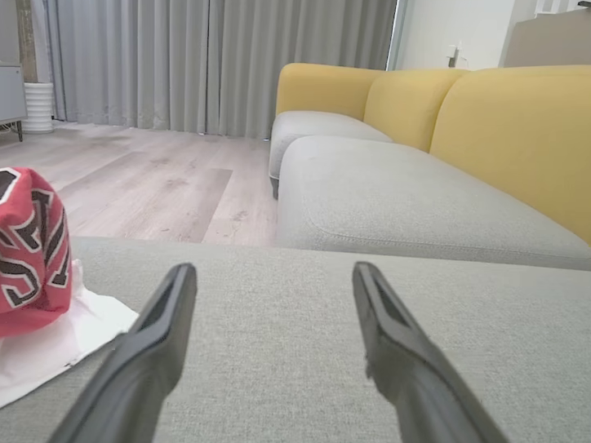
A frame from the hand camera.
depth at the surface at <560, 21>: 4.9ft.
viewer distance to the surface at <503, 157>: 3.9ft.
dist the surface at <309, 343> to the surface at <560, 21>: 5.7ft.
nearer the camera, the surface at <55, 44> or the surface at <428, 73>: The surface at <428, 73>.
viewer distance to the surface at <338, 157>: 3.8ft.
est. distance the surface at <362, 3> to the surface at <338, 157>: 9.5ft.
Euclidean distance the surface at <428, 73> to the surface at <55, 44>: 10.4ft.
